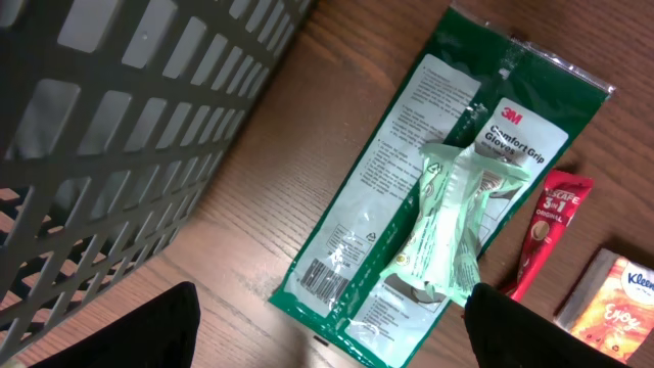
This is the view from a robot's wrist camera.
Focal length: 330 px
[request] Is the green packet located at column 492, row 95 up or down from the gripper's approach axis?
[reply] up
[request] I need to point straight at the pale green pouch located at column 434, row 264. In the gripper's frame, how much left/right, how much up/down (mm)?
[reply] 79 right and 89 down
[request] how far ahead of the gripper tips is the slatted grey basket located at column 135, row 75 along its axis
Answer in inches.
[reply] 1.9
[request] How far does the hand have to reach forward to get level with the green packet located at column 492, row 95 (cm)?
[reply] 19.5
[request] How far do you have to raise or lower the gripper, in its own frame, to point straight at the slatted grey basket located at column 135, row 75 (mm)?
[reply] 56 up
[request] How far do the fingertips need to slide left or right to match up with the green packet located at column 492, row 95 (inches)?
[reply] 5.1 right
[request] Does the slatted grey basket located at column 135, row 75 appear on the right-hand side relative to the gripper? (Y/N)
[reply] N
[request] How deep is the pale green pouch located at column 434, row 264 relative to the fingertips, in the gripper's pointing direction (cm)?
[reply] 12.4
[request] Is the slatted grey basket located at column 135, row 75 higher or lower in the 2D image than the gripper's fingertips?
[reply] higher
